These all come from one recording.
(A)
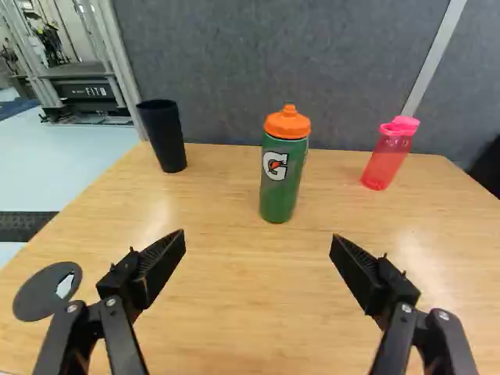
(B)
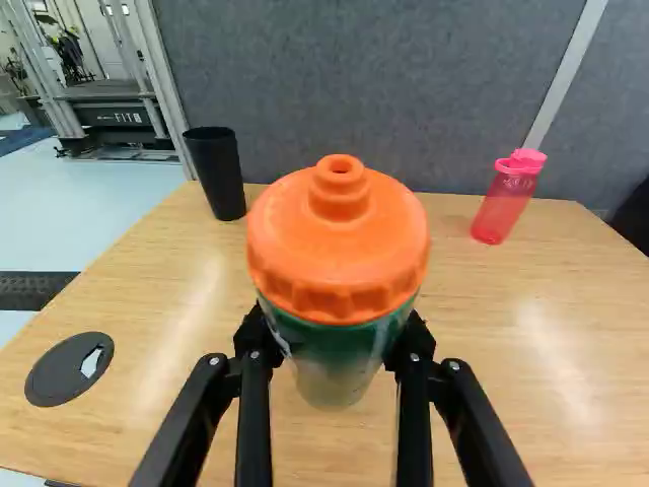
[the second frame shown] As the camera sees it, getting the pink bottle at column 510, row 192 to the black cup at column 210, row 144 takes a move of 0.50 m to the left, 0.08 m up and 0.01 m back.
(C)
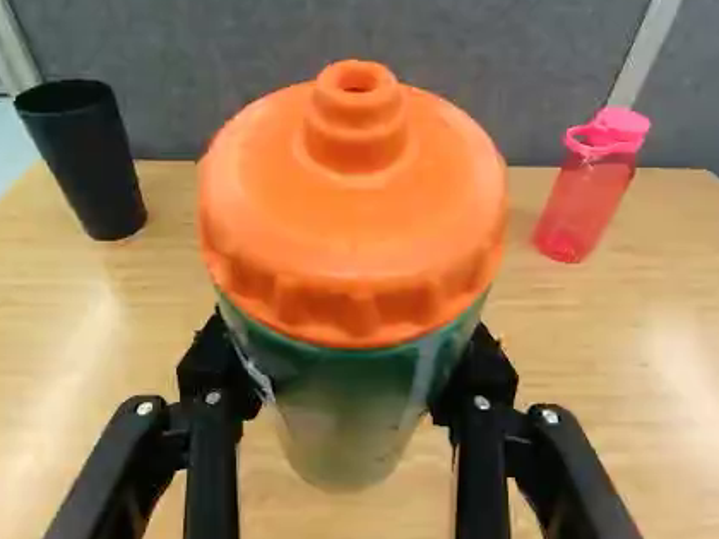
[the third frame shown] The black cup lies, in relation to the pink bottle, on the left side of it in the image.
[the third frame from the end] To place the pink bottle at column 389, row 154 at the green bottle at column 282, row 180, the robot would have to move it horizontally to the left in the image.
